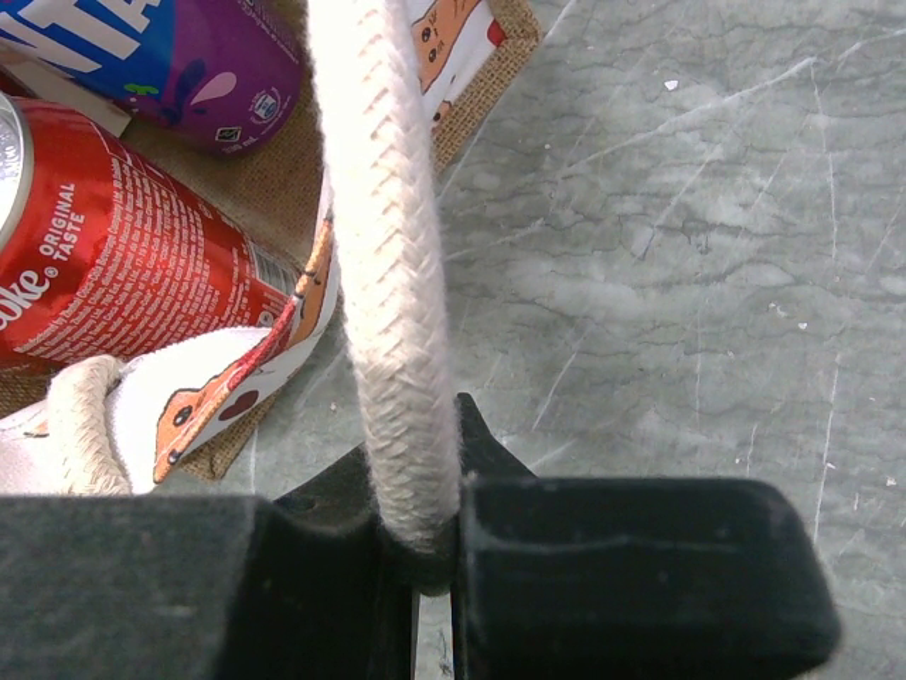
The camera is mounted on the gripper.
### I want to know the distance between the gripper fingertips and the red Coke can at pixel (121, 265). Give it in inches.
~3.4 inches

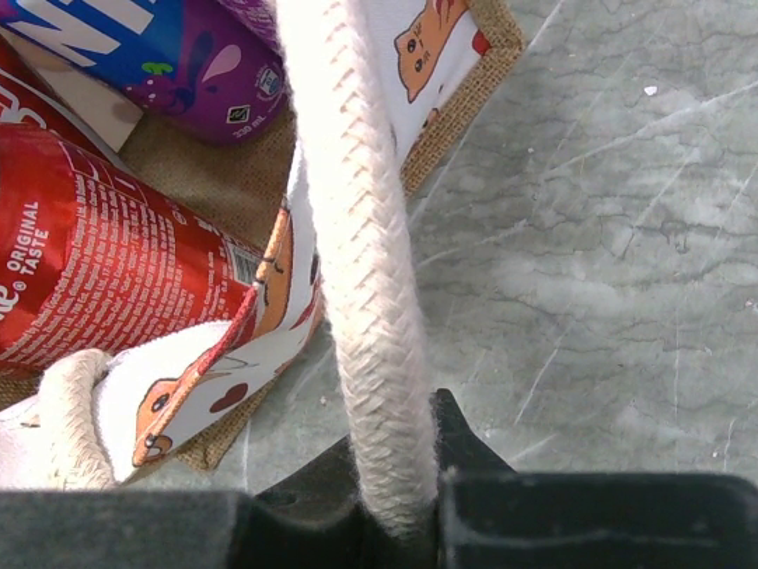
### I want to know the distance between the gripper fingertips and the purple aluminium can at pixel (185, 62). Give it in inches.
~5.5 inches

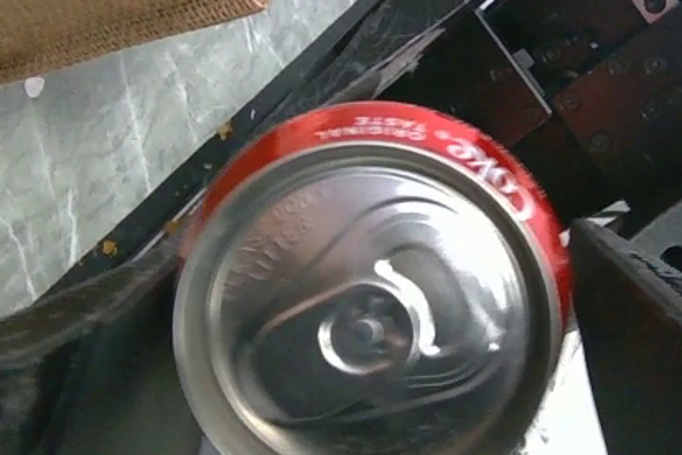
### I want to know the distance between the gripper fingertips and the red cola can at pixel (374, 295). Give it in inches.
~2.0 inches

